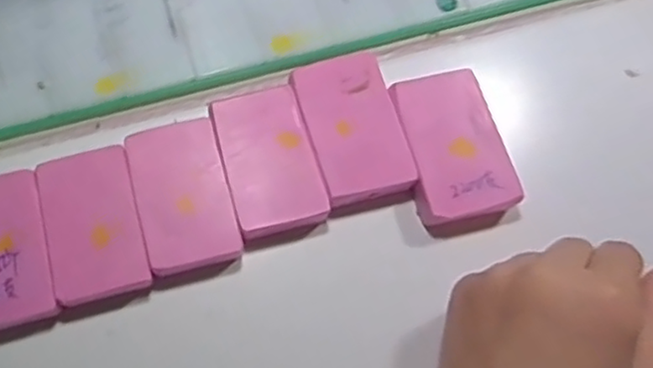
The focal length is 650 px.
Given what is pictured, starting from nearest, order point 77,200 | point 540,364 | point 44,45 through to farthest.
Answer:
point 540,364, point 77,200, point 44,45

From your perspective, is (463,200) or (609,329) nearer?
(609,329)

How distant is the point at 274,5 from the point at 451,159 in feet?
0.403

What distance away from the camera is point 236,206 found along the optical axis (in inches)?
12.08

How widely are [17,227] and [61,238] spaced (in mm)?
22

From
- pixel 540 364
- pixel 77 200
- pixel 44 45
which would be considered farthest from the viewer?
pixel 44 45

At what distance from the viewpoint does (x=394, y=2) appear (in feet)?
1.178

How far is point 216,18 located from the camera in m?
0.343

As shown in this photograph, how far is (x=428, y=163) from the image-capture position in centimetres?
32.6

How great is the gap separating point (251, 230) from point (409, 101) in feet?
0.333

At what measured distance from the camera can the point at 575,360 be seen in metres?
0.256

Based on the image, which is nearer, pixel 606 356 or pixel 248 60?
pixel 606 356

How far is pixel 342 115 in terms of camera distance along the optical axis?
324 mm

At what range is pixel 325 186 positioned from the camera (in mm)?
315

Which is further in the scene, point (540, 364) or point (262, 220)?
point (262, 220)

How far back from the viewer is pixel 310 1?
0.353 meters

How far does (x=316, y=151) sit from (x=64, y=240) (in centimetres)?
12.5

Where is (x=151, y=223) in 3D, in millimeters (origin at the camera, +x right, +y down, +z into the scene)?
(-82, 18, 297)

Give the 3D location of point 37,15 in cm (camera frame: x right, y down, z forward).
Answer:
(-15.7, -9.1, 32.8)

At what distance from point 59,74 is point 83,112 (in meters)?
0.026

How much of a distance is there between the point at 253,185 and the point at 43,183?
0.100 metres

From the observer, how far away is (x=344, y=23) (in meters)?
0.352

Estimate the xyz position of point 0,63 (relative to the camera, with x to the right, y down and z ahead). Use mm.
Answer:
(-173, -63, 318)
